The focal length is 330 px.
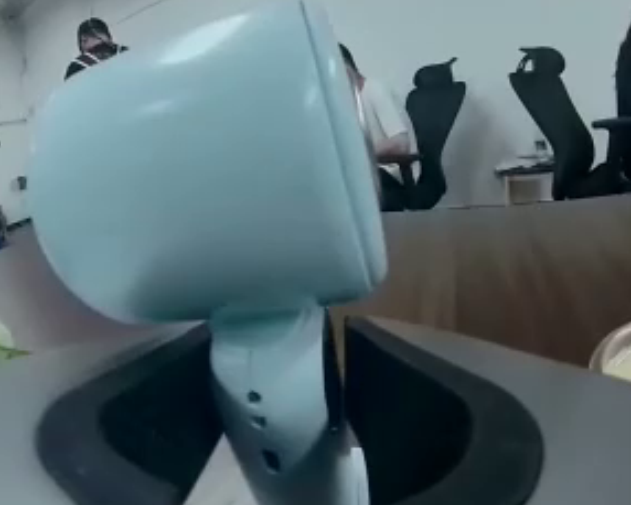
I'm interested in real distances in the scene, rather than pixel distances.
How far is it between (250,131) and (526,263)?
0.933 ft

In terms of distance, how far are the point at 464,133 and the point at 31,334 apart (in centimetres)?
223.4

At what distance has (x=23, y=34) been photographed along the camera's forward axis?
3.00 meters

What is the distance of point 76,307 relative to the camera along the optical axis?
0.31m

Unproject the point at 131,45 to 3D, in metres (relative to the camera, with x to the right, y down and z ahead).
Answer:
(-1.801, -1.902, 2.489)

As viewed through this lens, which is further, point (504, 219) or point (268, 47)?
point (504, 219)

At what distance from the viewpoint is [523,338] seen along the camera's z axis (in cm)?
20.3

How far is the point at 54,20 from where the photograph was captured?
2721 mm

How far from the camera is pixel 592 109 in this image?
1591 millimetres

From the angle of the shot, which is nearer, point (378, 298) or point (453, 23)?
point (378, 298)

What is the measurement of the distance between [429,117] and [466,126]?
0.47 meters

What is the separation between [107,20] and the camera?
2.47 m

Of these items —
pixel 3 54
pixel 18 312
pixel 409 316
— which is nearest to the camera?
pixel 409 316

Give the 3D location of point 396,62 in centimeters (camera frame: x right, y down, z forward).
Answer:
(54.5, -118.8, 187.5)

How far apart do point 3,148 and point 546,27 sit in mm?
5951

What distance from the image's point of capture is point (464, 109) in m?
1.88

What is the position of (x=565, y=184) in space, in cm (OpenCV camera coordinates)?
(115.8, -24.4, 133.7)

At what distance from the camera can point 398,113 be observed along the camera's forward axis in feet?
4.52

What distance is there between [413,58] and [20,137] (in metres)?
5.08

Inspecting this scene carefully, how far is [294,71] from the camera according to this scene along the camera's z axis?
0.235 feet

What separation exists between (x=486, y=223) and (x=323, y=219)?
33.5 cm

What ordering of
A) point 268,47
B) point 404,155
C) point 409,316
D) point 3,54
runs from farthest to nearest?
point 3,54 → point 404,155 → point 409,316 → point 268,47

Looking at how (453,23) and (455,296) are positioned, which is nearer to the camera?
(455,296)
